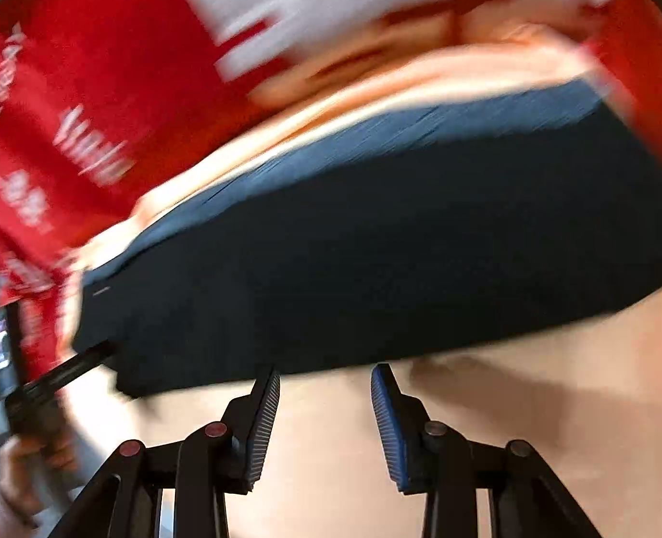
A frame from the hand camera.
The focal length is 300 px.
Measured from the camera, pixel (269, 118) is 23 cm away.
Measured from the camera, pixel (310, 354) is 19 cm away.
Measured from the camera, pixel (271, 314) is 21 cm away.
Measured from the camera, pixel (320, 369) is 18 cm away.
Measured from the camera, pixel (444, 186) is 17 cm away.
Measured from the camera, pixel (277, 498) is 17 cm away.
